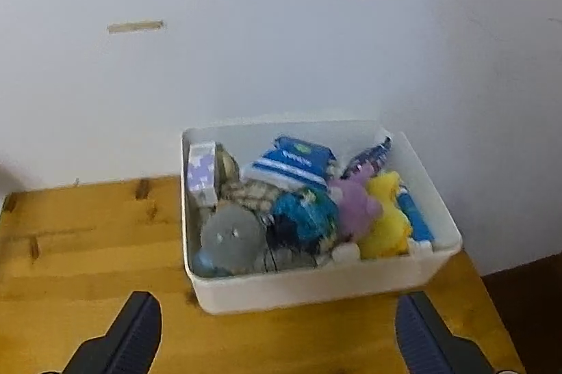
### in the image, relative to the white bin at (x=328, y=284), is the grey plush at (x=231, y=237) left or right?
Left

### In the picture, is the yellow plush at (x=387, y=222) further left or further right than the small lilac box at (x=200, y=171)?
Right

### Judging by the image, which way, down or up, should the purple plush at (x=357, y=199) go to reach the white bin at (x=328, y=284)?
Down

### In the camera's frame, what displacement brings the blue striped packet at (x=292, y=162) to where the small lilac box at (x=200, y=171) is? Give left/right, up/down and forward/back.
9.5 centimetres left, 0.9 centimetres down and 0.1 centimetres forward

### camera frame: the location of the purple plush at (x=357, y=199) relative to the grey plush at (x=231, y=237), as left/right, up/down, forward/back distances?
12.1 centimetres right, 3.3 centimetres up and 3.2 centimetres forward

